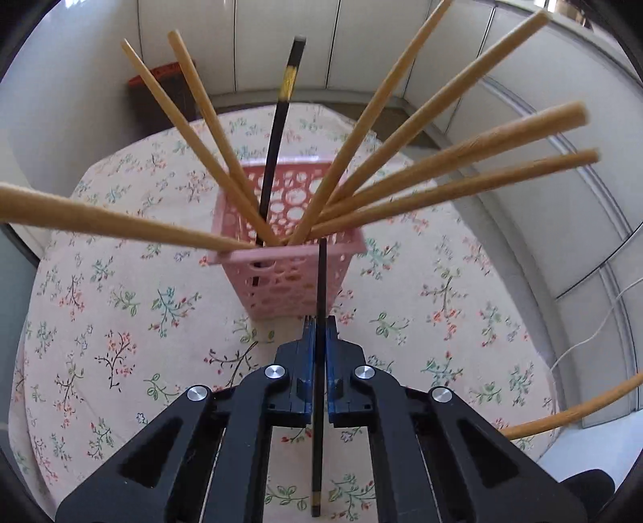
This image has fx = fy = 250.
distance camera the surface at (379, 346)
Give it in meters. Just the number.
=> 0.196
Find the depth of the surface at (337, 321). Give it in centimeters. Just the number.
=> 20.4
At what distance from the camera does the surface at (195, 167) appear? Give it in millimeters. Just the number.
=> 282
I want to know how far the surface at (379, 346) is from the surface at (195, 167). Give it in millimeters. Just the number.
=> 306
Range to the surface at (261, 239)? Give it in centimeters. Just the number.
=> 15.1
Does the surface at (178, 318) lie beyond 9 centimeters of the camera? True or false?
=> True.
